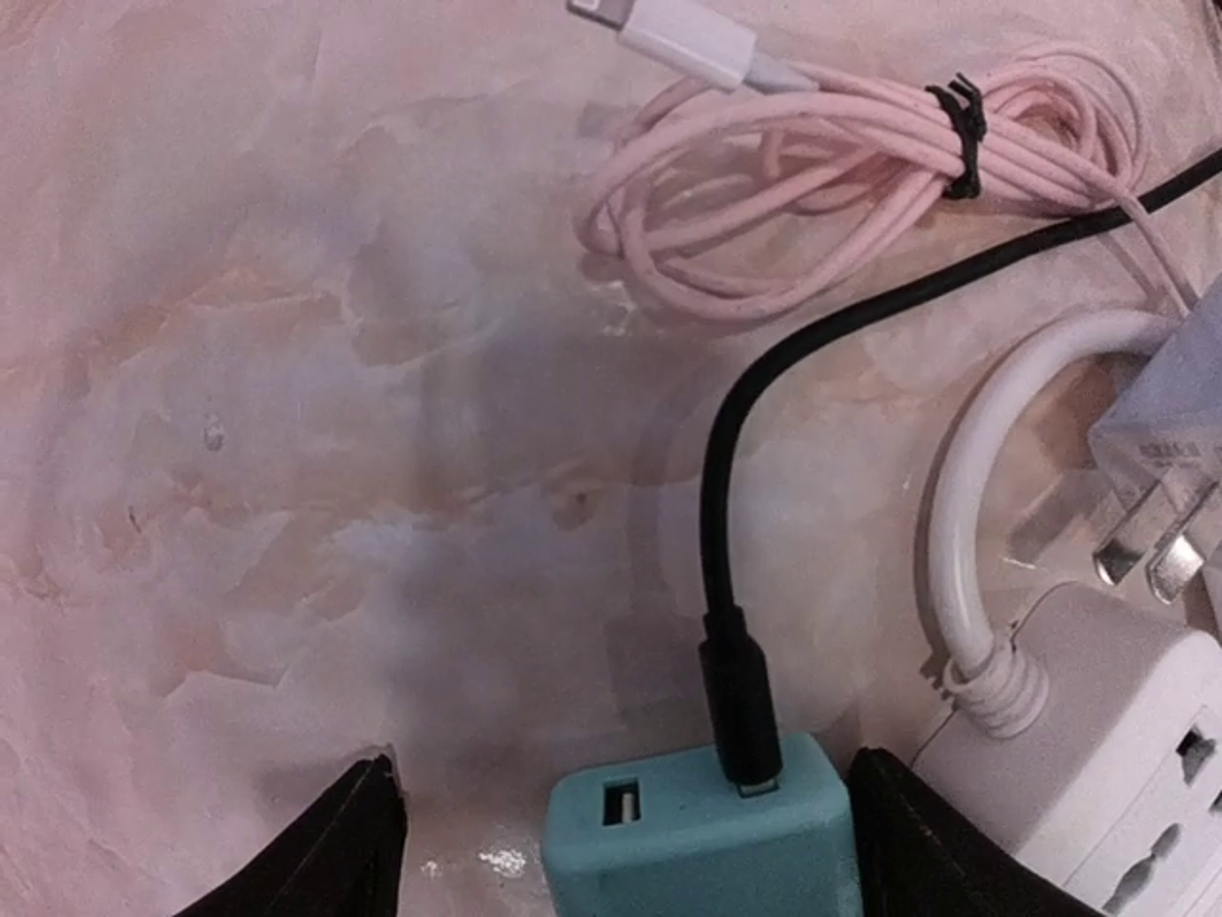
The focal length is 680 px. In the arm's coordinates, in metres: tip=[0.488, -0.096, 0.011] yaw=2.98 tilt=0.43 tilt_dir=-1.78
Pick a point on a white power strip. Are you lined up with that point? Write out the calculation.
White power strip: at (1127, 765)
Where the gripper would land: (621, 793)
Gap right in the picture ≈ 0.067 m
Gap up in the picture ≈ 0.009 m
Picture right, in the arm's axes = (cos(yaw), sin(yaw)) = (cos(2.98), sin(2.98)) = (-0.987, 0.161)
Picture up, in the arm's axes = (-sin(yaw), cos(yaw)) = (-0.161, -0.987)
Move = gap right · picture right + gap up · picture up = 0.067 · (-0.987, 0.161) + 0.009 · (-0.161, -0.987) = (-0.068, 0.002) m
Target = tip + move = (0.488, -0.096) + (-0.068, 0.002) = (0.420, -0.094) m
Length of the move = √((-0.068)² + 0.002²) = 0.068 m
Lined up (within 0.02 m)? 0.068 ≥ 0.02, so no
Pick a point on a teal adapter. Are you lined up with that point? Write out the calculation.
Teal adapter: at (697, 837)
Where the gripper would land: (621, 793)
Gap right in the picture ≈ 0.009 m
Gap up in the picture ≈ 0.006 m, ignoring height (the point only appears below the landing spot because of the viewpoint)
Picture right, in the arm's axes = (cos(yaw), sin(yaw)) = (cos(2.98), sin(2.98)) = (-0.987, 0.161)
Picture up, in the arm's axes = (-sin(yaw), cos(yaw)) = (-0.161, -0.987)
Move = gap right · picture right + gap up · picture up = 0.009 · (-0.987, 0.161) + 0.006 · (-0.161, -0.987) = (-0.010, -0.004) m
Target = tip + move = (0.488, -0.096) + (-0.010, -0.004) = (0.478, -0.100) m
Length of the move = √((-0.010)² + (-0.004)²) = 0.011 m
Lined up (within 0.02 m)? 0.011 < 0.02, so yes
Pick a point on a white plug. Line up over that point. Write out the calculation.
White plug: at (1156, 478)
Where the gripper would land: (621, 793)
Gap right in the picture ≈ 0.078 m
Gap up in the picture ≈ 0.047 m
Picture right, in the arm's axes = (cos(yaw), sin(yaw)) = (cos(2.98), sin(2.98)) = (-0.987, 0.161)
Picture up, in the arm's axes = (-sin(yaw), cos(yaw)) = (-0.161, -0.987)
Move = gap right · picture right + gap up · picture up = 0.078 · (-0.987, 0.161) + 0.047 · (-0.161, -0.987) = (-0.085, -0.034) m
Target = tip + move = (0.488, -0.096) + (-0.085, -0.034) = (0.403, -0.130) m
Length of the move = √((-0.085)² + (-0.034)²) = 0.092 m
Lined up already (within 0.02 m)? 0.092 ≥ 0.02, so no
